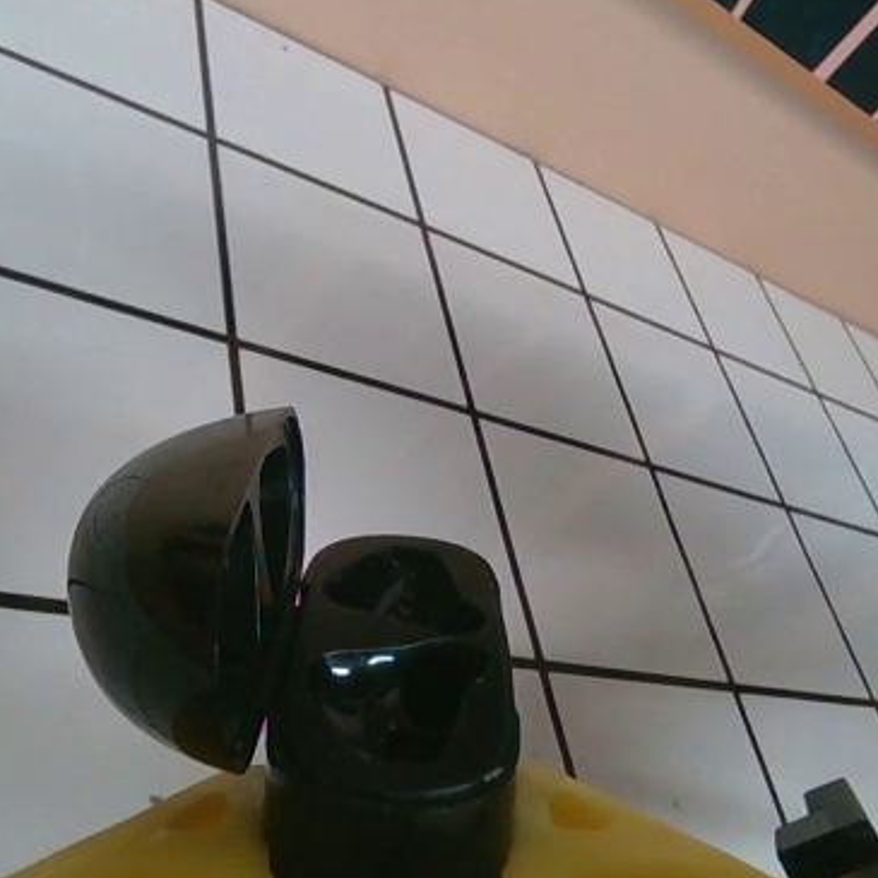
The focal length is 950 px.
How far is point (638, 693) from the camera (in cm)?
32.0
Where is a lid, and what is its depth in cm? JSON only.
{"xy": [186, 542], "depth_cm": 7.2}
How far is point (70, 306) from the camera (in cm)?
27.0
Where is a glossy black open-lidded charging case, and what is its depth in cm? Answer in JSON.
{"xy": [369, 655], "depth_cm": 8.0}
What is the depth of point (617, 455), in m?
0.396
